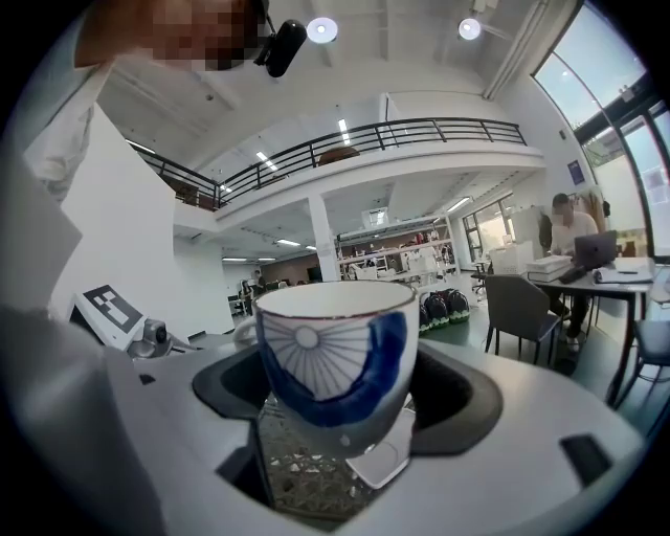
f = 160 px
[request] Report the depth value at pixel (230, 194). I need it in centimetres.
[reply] About 331.9 cm.
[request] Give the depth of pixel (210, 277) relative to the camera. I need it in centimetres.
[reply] Pixel (210, 277) sits about 400.9 cm away.
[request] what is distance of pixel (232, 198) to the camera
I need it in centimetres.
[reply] Approximately 318.7 cm.
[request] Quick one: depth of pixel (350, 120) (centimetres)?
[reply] About 394.4 cm.
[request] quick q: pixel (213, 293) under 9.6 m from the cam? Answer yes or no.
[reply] yes
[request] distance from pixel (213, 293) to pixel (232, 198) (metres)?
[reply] approx 2.867 m
